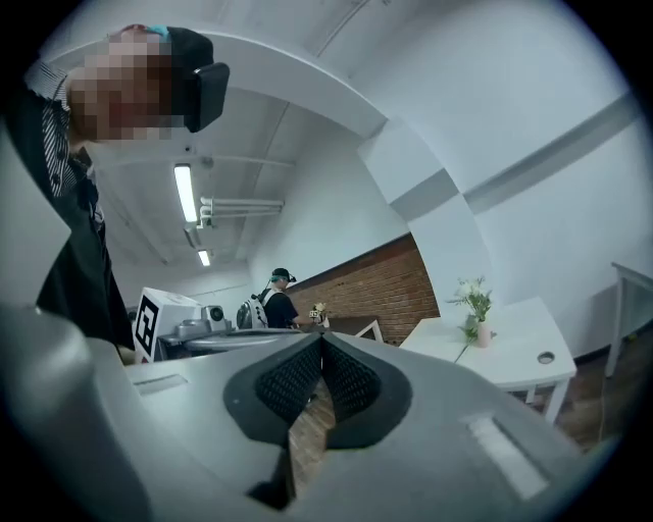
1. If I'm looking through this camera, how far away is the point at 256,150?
approximately 5.1 ft
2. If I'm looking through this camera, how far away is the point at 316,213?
approximately 5.6 ft
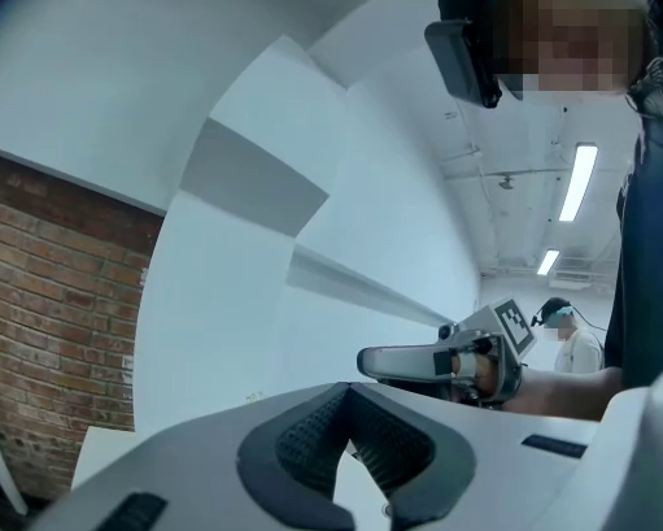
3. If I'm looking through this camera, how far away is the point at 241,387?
approximately 1.7 ft
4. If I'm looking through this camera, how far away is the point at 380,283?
approximately 3.3 ft
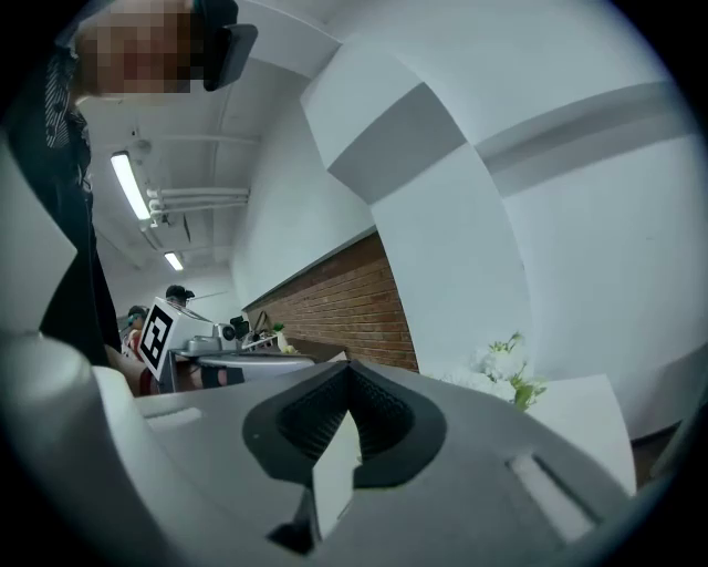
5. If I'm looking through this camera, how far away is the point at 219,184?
approximately 5.3 ft
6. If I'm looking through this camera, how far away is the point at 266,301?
approximately 7.9 ft
